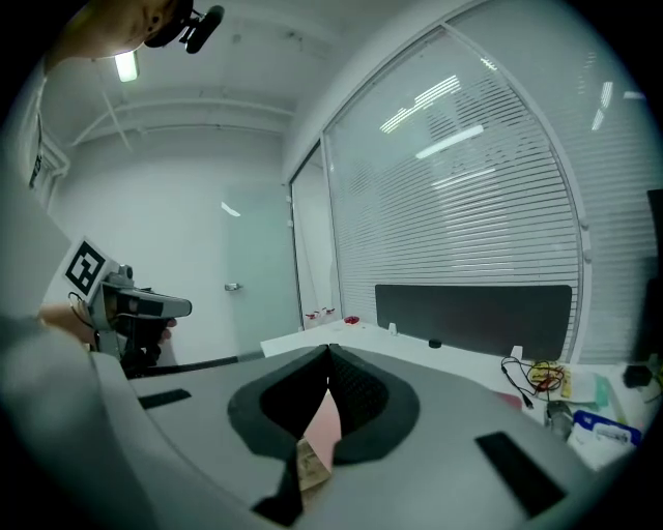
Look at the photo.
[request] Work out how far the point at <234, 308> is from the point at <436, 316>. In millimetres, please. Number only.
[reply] 1912
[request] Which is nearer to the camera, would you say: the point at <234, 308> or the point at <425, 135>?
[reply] point at <425, 135>
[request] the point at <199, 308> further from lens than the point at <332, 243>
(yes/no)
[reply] yes
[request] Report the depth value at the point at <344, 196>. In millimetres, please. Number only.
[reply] 1019
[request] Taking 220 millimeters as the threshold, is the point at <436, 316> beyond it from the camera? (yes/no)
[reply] yes
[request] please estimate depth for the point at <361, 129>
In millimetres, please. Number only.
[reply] 821
